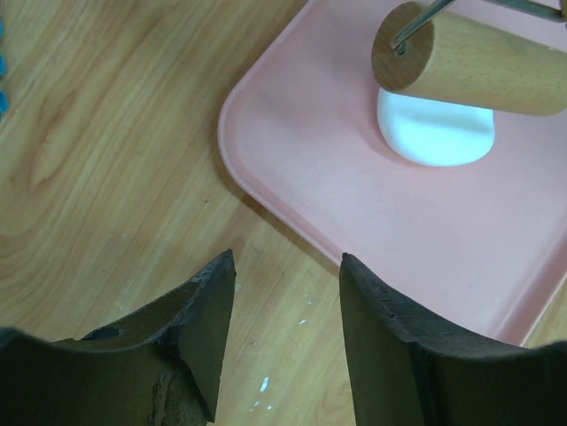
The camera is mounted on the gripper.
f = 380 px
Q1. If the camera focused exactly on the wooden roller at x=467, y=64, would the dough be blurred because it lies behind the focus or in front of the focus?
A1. behind the focus

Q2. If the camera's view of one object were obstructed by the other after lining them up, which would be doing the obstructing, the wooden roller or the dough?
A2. the wooden roller

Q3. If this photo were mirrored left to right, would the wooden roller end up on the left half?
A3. yes

